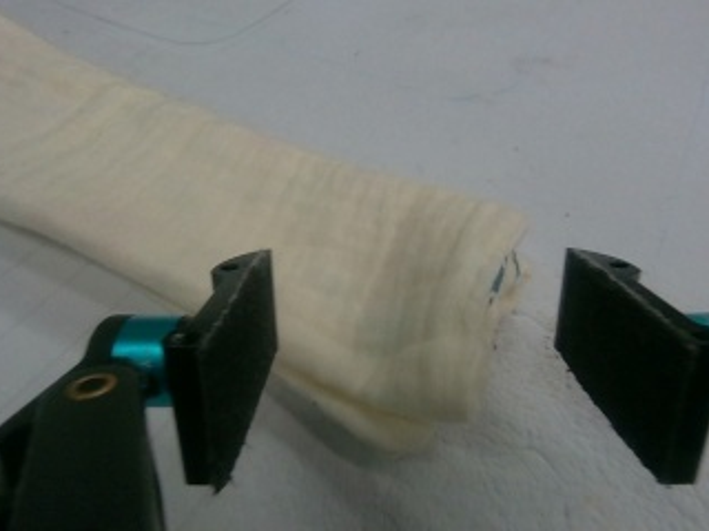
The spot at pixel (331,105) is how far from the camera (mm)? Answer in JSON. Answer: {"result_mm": 194}
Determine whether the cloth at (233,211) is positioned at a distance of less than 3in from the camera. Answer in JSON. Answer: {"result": false}
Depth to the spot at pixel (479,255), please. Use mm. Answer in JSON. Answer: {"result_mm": 96}
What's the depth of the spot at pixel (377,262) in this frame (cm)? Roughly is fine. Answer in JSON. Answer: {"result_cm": 11}
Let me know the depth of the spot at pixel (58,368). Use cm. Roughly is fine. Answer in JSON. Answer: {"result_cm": 13}
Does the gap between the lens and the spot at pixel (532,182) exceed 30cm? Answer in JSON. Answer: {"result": false}
